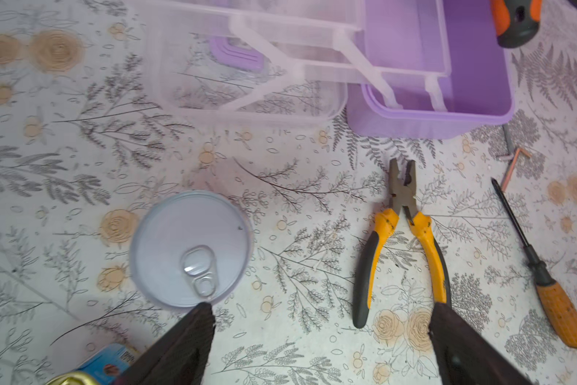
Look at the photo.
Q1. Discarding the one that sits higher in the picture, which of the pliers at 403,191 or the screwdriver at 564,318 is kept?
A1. The screwdriver

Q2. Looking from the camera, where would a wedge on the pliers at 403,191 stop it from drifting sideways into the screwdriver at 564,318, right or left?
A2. Right

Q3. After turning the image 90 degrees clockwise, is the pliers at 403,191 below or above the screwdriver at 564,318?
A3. Above

